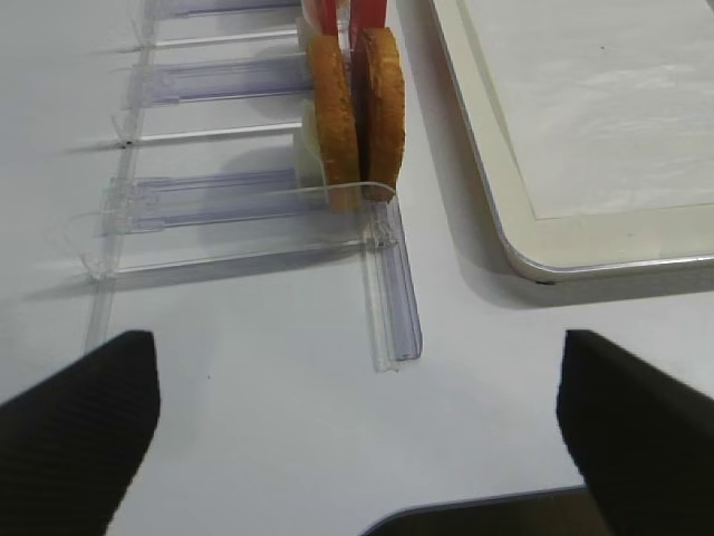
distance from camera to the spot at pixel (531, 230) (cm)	33
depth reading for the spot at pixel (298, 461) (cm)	27
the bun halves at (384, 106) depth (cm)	27
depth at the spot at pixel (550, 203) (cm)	35
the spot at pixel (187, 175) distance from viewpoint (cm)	37
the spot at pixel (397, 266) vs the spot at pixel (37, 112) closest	spot at pixel (397, 266)
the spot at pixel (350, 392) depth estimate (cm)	28
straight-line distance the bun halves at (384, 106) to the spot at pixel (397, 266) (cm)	10
